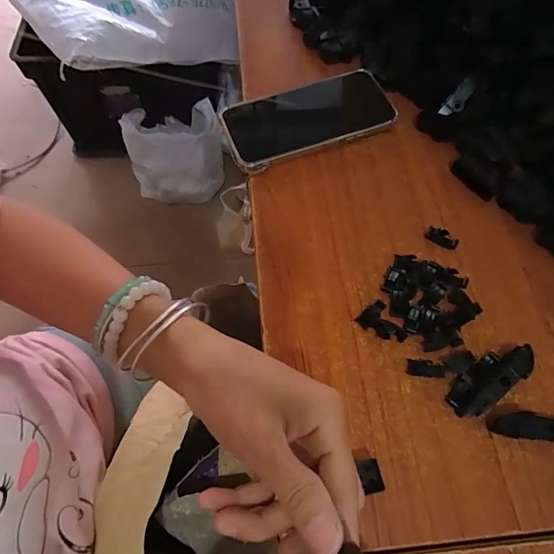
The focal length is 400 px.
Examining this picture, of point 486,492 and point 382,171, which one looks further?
point 382,171

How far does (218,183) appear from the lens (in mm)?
1038

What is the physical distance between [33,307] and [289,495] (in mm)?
206

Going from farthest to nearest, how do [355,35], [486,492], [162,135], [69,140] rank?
[69,140] > [162,135] > [355,35] > [486,492]

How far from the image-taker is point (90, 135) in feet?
3.49

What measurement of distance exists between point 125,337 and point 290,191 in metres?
0.20

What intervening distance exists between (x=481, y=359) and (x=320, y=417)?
0.580 ft

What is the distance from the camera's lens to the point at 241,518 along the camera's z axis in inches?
7.17

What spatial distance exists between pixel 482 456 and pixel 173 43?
77.8 cm

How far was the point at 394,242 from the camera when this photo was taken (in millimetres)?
344

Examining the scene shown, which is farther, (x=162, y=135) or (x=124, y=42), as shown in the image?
(x=162, y=135)

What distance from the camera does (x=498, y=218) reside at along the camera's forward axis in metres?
0.35

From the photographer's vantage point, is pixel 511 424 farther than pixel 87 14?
No

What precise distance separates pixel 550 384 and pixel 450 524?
126 mm

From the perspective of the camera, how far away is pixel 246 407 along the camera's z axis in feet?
0.58

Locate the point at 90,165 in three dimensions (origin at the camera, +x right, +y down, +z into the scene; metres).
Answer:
(-0.533, -0.321, 1.132)

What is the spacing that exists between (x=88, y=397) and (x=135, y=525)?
161 mm

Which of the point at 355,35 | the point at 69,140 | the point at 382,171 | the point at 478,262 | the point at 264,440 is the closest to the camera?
the point at 264,440

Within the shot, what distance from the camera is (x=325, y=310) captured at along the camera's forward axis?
319 mm

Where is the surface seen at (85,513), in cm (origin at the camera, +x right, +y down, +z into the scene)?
(-13.3, 16.5, 27.5)

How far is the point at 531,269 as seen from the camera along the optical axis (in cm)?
33.3

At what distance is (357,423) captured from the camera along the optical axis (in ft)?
0.93

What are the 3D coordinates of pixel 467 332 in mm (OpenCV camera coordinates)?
(151, 44, 313)
